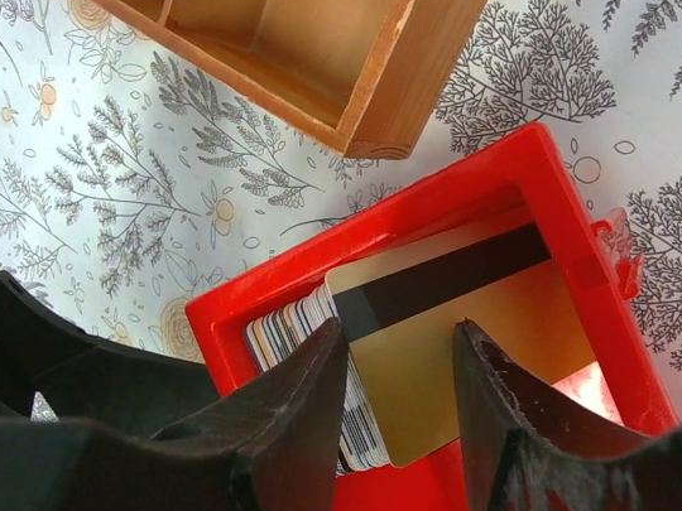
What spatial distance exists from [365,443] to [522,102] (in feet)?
0.411

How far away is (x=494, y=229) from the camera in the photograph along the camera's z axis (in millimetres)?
147

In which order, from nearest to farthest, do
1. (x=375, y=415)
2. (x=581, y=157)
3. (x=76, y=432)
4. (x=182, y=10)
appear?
(x=76, y=432)
(x=375, y=415)
(x=581, y=157)
(x=182, y=10)

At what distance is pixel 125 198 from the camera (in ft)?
0.989

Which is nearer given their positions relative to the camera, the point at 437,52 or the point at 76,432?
the point at 76,432

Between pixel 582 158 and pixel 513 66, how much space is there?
0.041 m

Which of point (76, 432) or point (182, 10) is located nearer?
point (76, 432)

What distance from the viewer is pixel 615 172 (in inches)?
6.83

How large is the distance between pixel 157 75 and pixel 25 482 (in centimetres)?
27.2

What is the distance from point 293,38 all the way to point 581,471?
0.718 ft

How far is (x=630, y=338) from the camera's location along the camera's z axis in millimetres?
117

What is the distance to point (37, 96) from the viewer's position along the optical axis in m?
0.327

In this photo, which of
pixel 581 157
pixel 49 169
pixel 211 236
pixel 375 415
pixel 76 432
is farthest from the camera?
pixel 49 169

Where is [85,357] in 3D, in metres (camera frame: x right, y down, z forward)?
(-0.104, 0.042, 0.236)

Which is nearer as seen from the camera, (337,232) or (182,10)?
(337,232)

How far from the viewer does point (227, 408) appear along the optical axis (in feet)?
0.285

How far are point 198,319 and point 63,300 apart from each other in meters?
0.209

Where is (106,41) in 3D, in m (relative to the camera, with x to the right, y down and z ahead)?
(-0.118, -0.109, 0.291)

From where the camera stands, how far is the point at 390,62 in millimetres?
162

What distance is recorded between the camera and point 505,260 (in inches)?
5.79

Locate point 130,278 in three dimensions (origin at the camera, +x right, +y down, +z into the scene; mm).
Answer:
(-112, 12, 308)

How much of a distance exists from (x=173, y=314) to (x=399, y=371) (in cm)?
18.2

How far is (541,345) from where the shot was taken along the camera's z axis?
5.78 inches
